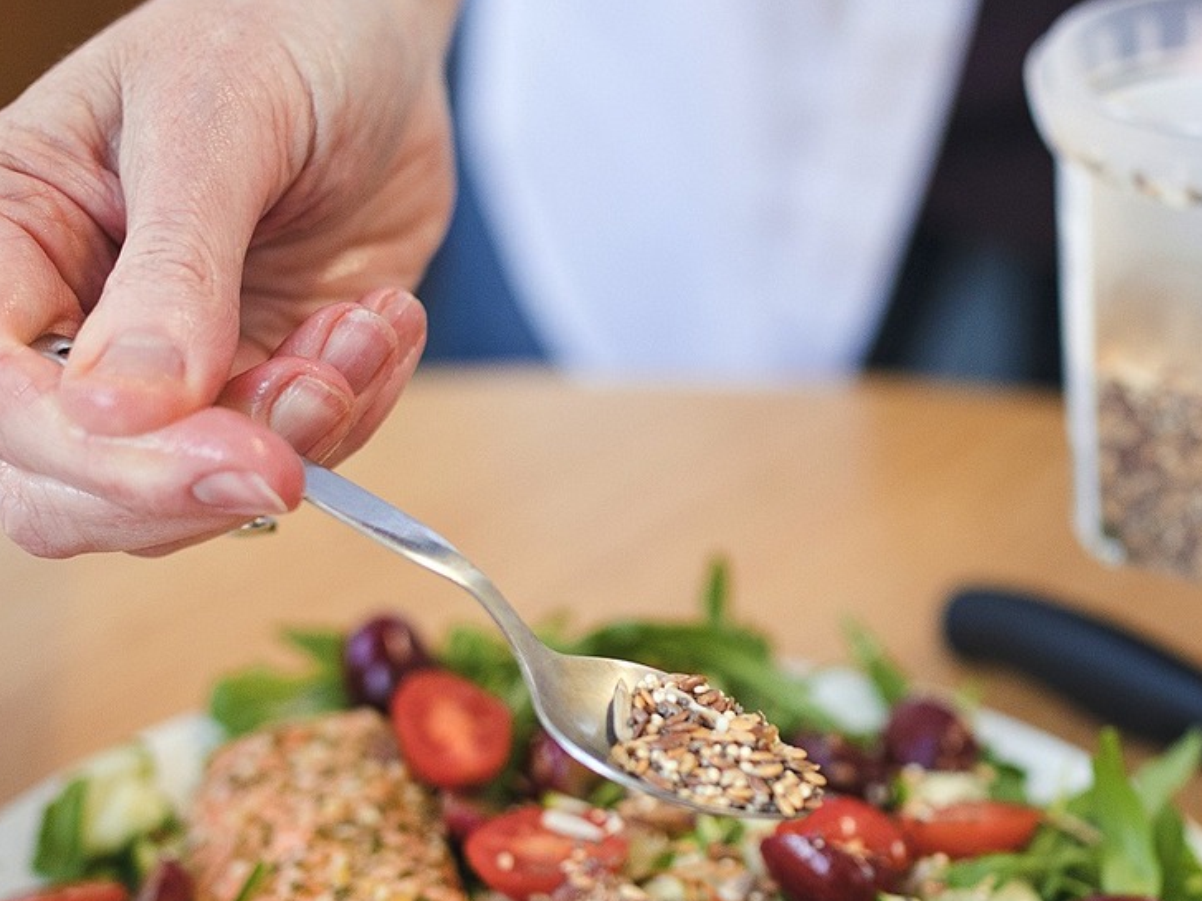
Report the depth value at the metal spoon located at (548,673). A rough figure will do. 435 millimetres.
how long is the thing, the metal spoon located at (548,673)
A rough figure will do. 151 millimetres.
